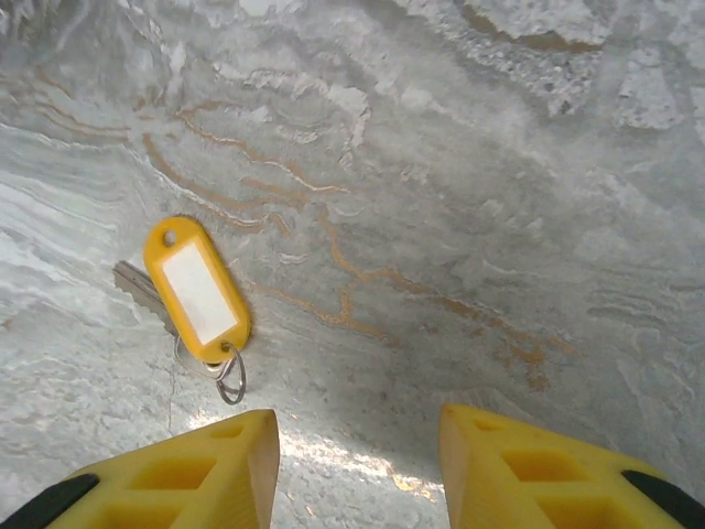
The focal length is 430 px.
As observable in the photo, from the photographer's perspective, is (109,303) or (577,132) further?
(109,303)

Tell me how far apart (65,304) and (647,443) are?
0.589 feet

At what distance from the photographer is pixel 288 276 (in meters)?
0.127

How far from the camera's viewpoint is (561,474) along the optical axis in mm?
70

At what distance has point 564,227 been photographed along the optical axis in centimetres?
10.8

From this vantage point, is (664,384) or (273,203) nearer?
(664,384)

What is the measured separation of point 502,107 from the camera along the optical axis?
112mm

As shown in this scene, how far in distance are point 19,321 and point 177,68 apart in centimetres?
10.6

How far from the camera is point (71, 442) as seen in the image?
147mm

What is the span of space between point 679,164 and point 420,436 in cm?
9.4

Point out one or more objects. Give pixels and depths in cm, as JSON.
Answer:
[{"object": "yellow-headed key", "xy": [196, 289], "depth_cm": 13.1}]

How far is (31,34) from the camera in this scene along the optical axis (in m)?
0.153

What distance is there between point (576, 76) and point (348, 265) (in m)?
0.076

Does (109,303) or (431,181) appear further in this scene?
(109,303)

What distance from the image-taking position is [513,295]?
0.111 m

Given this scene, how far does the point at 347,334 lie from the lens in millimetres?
123

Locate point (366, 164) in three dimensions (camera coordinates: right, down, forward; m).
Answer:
(0.003, -0.028, 0.122)

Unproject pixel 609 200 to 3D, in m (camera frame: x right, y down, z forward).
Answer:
(0.063, -0.016, 0.106)
